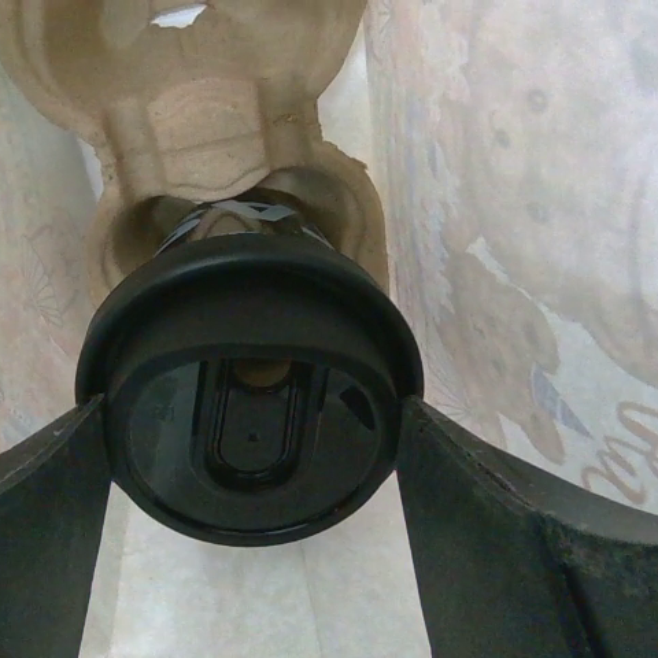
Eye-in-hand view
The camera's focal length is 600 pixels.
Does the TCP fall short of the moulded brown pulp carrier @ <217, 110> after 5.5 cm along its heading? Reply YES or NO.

YES

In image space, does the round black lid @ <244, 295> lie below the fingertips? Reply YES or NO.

NO.

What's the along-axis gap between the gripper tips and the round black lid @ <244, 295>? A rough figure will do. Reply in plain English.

Depth-wise, along the approach, the round black lid @ <244, 295> lies in front of the fingers by 0.01 m.

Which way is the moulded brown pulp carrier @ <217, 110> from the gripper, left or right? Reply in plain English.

In the photo, the moulded brown pulp carrier @ <217, 110> is found to the left of the gripper.

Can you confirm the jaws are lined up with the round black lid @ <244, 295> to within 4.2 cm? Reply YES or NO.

YES

